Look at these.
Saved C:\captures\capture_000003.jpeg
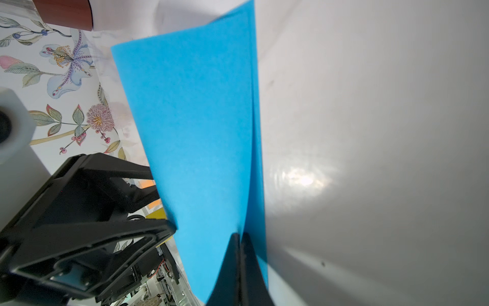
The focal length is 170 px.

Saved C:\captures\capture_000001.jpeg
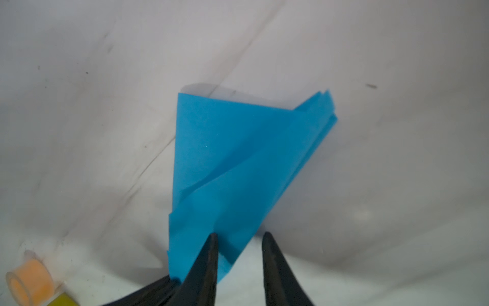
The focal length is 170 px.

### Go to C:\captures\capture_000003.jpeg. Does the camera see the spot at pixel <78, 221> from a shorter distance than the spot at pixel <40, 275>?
No

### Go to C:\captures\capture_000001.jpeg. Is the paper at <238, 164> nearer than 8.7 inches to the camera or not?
Yes

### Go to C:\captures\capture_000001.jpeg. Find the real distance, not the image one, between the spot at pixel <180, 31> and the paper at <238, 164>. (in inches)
roughly 3 inches

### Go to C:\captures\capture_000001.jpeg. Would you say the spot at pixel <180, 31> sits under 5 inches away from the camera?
Yes

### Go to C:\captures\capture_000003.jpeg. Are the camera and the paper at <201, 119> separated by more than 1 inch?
Yes

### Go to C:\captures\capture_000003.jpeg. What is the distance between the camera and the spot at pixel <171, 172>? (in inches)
Approximately 4 inches.

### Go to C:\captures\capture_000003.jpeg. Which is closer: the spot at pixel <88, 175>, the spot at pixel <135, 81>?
That would be the spot at pixel <135, 81>.

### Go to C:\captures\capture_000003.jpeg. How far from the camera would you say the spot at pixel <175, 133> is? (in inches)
The spot at pixel <175, 133> sits about 4 inches away.

